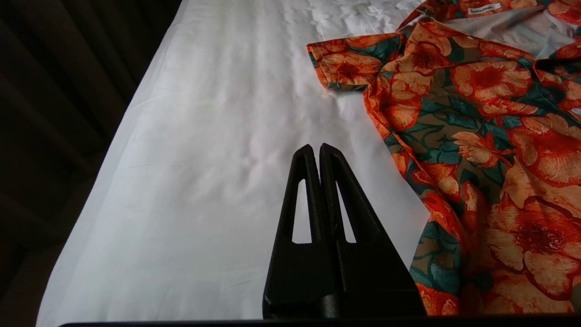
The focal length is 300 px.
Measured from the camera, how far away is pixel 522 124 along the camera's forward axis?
35.9 cm

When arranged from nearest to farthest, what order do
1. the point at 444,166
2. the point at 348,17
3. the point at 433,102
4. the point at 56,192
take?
the point at 444,166 → the point at 433,102 → the point at 348,17 → the point at 56,192

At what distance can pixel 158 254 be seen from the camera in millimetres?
270

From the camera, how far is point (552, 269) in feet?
0.87

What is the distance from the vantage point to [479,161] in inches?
12.88

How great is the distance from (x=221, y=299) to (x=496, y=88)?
456mm

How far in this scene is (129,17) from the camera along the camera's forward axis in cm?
141.8

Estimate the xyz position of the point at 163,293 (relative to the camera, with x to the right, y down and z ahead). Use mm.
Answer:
(-105, 104, 248)

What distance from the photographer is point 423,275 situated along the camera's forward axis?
9.70 inches

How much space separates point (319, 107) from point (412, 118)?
13.2 centimetres

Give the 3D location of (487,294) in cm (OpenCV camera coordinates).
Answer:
(17.5, 11.0, 25.8)

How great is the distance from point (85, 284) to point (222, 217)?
127 millimetres

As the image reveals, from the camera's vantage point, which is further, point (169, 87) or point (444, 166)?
point (169, 87)

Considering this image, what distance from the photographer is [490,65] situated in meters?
0.45

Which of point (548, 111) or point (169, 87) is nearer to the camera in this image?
point (548, 111)

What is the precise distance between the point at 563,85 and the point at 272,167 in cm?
41.8

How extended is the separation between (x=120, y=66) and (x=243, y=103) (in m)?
1.19

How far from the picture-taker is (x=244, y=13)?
0.69m

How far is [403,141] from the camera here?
37.9cm

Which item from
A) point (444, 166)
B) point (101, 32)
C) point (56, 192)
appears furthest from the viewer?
point (101, 32)

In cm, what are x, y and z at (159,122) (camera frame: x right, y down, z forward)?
(-17.5, -6.4, 40.0)

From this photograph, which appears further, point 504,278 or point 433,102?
point 433,102

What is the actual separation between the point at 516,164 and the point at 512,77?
19.1 cm
